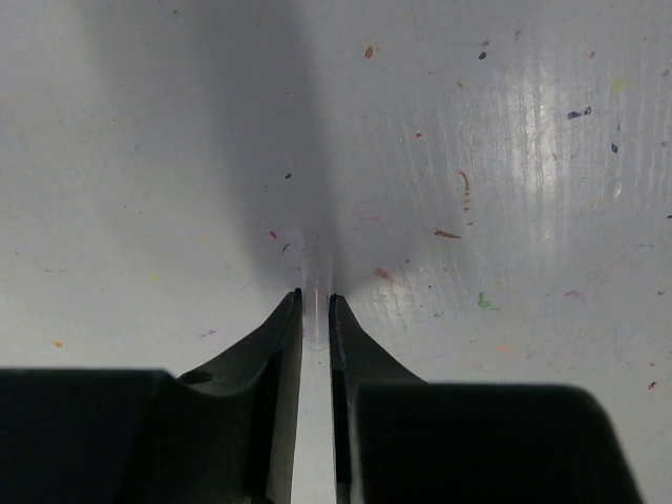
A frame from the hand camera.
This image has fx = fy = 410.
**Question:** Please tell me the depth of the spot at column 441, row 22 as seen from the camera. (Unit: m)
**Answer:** 0.110 meters

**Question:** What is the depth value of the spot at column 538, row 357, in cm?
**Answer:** 16.0 centimeters

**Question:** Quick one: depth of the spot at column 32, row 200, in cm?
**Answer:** 14.9 centimeters

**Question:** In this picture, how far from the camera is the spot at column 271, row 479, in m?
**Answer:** 0.079 meters

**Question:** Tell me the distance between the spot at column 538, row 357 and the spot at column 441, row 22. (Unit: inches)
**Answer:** 4.9 inches

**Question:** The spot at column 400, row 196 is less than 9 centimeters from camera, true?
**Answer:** no

